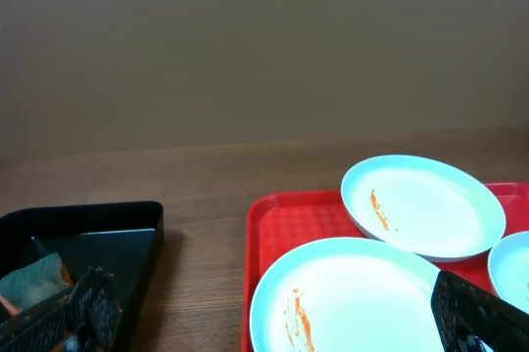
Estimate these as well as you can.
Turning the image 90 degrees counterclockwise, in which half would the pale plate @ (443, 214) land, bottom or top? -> top
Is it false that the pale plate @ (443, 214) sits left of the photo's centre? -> yes
